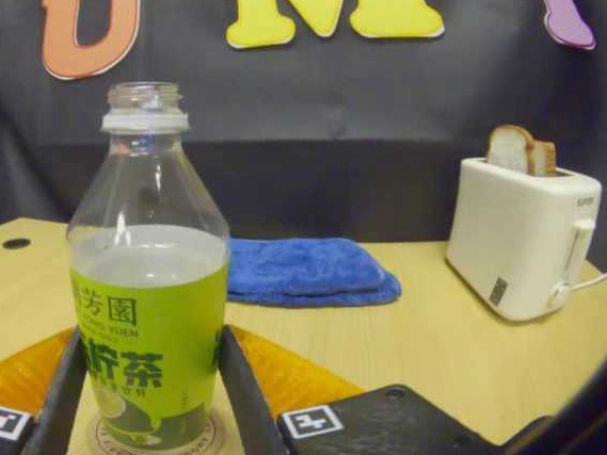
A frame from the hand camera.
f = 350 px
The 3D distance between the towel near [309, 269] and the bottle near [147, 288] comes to 336 millimeters.
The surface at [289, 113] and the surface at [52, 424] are 520 millimeters apart.
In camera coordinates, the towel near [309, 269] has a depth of 424 millimeters.
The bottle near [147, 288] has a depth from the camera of 94 millimeters.
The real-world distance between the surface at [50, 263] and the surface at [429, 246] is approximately 611 millimeters.
